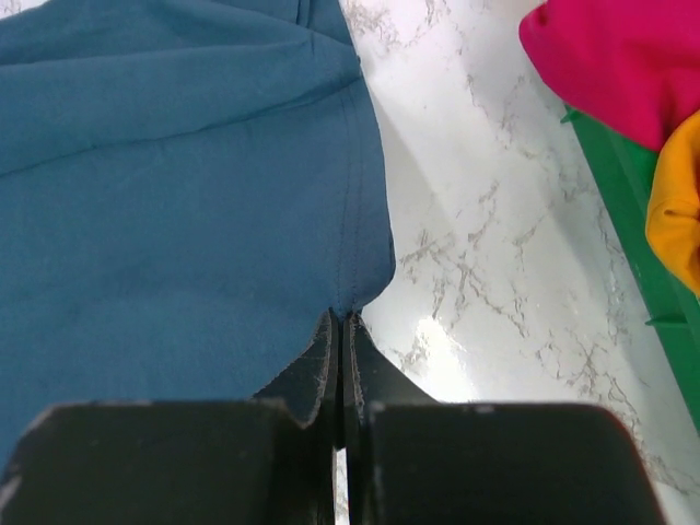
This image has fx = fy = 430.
[request] How far back from the lens is the spot at (636,42), in inches?
[reply] 6.9 in.
[request] Estimate how far from the lens the spot at (433,107) is. I need it in inches.
[reply] 10.5 in.
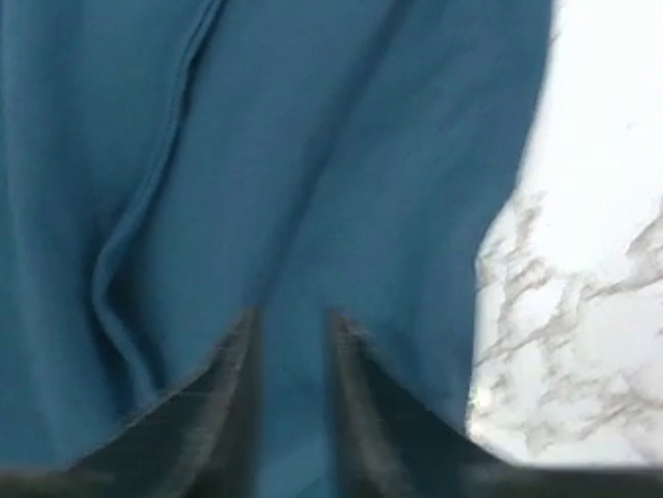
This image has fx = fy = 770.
[request] How far back from the lens is the spot at (419,384), in inches?
[reply] 9.3 in.
[request] Estimate how far from the lens the spot at (200,473) is. I need it in inches.
[reply] 3.0 in.
